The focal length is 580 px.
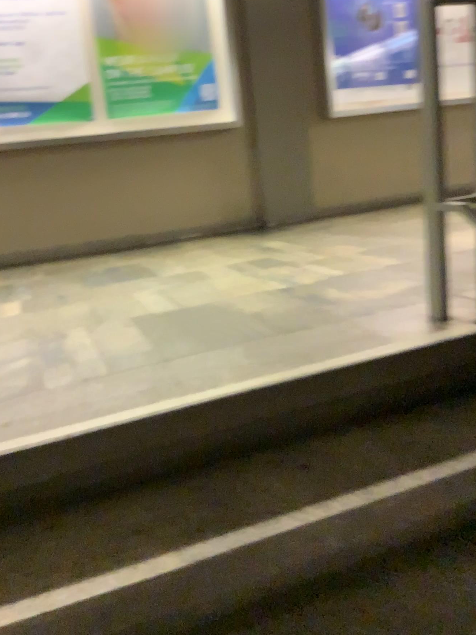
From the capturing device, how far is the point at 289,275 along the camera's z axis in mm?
2493

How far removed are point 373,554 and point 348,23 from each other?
4319 millimetres

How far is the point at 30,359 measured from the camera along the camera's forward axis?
1710mm

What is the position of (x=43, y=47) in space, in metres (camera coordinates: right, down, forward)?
(-1.28, -1.77, 3.77)

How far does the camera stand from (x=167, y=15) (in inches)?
157

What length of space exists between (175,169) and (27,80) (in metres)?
1.15

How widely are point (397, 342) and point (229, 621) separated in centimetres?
74

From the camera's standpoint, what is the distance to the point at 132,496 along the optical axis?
121 centimetres

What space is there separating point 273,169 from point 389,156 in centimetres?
102

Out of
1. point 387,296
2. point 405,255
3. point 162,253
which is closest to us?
point 387,296

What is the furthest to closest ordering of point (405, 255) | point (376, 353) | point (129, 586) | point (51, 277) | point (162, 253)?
1. point (162, 253)
2. point (51, 277)
3. point (405, 255)
4. point (376, 353)
5. point (129, 586)

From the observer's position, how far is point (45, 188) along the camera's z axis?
3.98m

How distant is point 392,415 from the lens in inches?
56.6

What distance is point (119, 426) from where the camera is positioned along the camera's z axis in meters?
1.20

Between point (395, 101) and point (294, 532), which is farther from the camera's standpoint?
point (395, 101)

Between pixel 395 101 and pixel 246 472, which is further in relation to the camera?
pixel 395 101

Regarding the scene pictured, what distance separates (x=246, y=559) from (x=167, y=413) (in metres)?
0.33

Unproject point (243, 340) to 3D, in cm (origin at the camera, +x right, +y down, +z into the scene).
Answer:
(2, 6, 164)

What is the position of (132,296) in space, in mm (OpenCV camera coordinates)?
(-437, -86, 2406)

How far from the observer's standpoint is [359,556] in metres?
1.17

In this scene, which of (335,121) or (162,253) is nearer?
(162,253)

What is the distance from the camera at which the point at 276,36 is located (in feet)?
14.0

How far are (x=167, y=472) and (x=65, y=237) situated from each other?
10.3 feet
